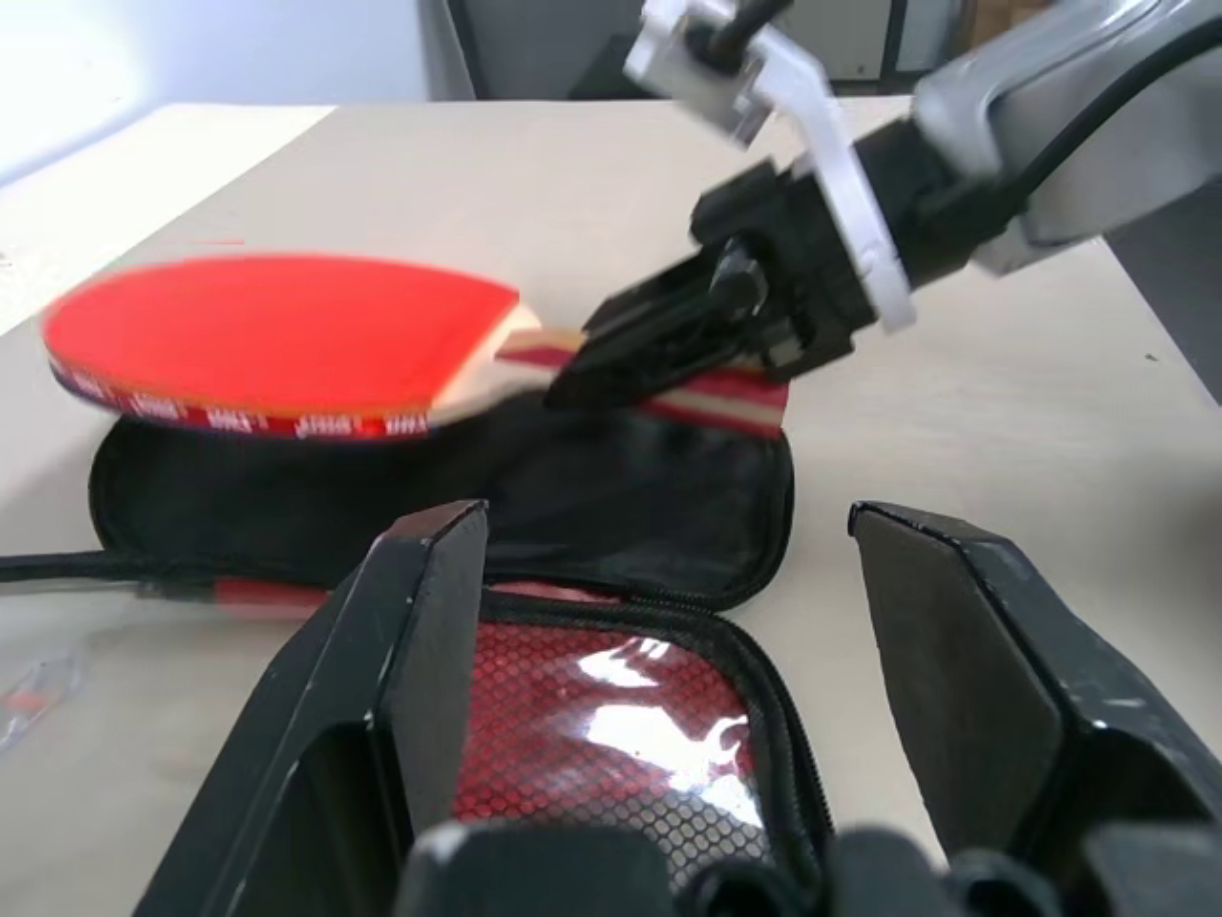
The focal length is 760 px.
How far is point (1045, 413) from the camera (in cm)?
30.0
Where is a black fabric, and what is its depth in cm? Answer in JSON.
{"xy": [638, 505], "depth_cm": 26.9}
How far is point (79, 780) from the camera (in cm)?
21.4
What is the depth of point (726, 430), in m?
0.29
